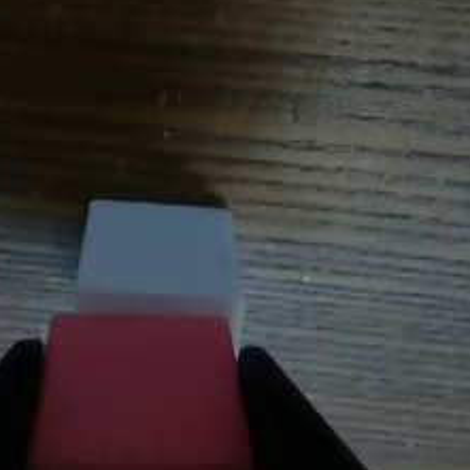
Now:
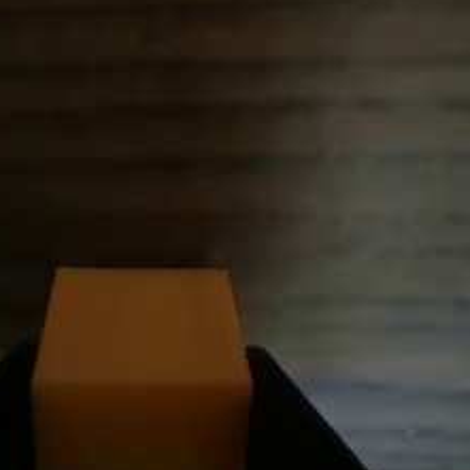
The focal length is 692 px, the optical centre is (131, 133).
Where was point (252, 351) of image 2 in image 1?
on the gripper
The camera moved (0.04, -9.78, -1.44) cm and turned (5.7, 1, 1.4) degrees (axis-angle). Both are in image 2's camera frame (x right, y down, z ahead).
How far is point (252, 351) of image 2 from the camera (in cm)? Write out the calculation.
In image 1: it moves with the camera, so can't triangulate
Depth: about 9.4 cm
